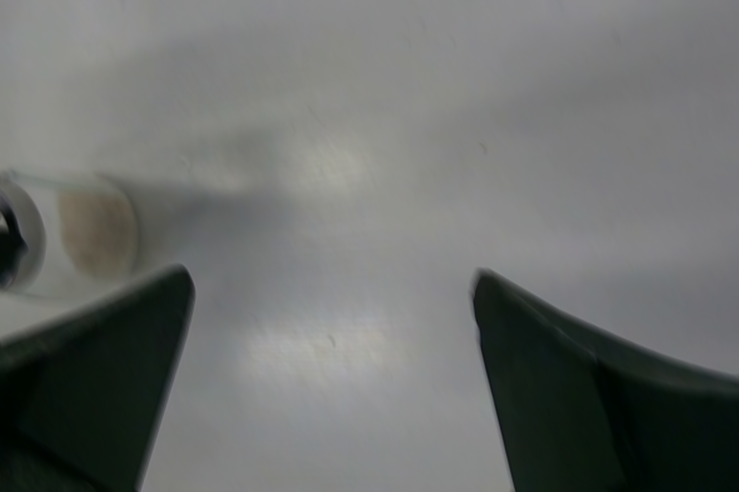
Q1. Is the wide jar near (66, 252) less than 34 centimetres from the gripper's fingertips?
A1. yes

